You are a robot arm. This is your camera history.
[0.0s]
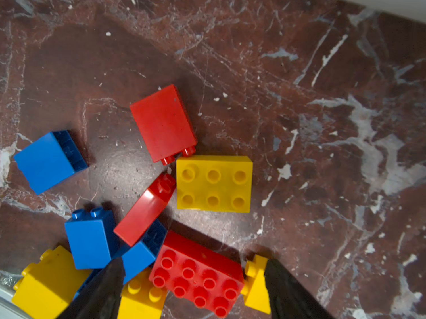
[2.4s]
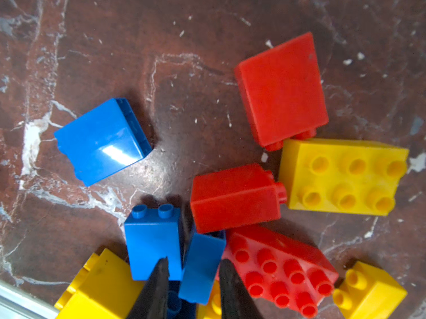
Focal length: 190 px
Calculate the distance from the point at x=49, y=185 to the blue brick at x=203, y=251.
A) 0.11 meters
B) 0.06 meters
A)
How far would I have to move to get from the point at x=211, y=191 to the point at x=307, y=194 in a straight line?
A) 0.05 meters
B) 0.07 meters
A)
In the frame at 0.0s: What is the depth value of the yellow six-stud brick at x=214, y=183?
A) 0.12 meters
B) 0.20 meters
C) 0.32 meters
A)
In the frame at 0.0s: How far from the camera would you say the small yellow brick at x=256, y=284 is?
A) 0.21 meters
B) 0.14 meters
B)
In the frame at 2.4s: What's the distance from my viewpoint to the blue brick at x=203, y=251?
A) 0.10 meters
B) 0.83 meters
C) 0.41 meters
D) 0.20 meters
A)
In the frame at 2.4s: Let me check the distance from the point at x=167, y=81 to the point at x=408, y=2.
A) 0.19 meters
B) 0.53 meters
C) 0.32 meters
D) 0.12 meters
D)
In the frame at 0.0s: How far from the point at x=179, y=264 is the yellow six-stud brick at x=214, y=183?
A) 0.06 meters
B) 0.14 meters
A)
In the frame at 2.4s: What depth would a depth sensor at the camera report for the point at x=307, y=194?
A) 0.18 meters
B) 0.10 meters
B)
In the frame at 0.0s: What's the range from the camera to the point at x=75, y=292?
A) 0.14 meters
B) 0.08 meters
A)
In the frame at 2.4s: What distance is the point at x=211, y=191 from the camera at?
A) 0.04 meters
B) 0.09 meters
B)
